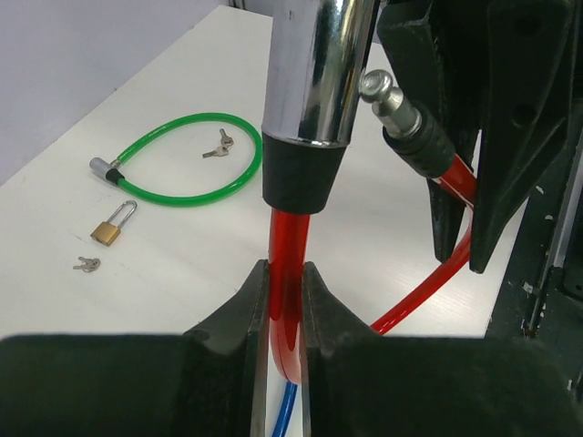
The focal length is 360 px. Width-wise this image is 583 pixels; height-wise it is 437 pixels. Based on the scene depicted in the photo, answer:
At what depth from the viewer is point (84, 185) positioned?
536mm

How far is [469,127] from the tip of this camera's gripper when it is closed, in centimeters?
11.3

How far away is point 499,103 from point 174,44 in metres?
0.744

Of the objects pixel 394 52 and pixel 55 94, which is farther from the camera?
pixel 55 94

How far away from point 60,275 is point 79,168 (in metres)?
0.186

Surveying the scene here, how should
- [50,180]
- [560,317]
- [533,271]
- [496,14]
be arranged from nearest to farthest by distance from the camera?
1. [496,14]
2. [560,317]
3. [533,271]
4. [50,180]

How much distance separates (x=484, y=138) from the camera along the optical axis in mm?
143

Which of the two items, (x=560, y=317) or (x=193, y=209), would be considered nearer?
(x=560, y=317)

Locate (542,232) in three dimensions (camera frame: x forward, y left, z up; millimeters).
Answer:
(452, -321, -12)

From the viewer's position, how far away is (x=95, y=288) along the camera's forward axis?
44.3cm

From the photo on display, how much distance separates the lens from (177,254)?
460 millimetres

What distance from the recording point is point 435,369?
0.107 ft

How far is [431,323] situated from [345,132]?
35.8cm

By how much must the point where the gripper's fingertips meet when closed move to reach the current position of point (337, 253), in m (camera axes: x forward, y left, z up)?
(0.293, -0.058, -0.019)

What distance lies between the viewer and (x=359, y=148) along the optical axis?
531 millimetres

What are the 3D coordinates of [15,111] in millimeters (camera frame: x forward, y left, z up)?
(527, 418, 168)

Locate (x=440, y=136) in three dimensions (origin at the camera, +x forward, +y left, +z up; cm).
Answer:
(11.1, -4.6, 2.7)

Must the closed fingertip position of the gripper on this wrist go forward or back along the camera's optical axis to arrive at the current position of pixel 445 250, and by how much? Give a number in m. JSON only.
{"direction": "forward", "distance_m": 0.030}

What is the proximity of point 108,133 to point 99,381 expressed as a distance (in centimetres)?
65.6

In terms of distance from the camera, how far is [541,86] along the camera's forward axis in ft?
0.396

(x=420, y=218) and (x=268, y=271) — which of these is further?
(x=420, y=218)

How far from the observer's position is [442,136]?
0.111 m

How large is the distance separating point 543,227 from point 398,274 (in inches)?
8.27

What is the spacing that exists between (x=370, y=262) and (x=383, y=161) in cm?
16.4

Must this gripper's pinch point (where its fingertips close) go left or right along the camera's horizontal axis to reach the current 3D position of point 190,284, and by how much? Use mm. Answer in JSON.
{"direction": "left", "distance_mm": 123}

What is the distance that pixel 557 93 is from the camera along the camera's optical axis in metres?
0.142

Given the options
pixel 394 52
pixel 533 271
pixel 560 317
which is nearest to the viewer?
pixel 394 52
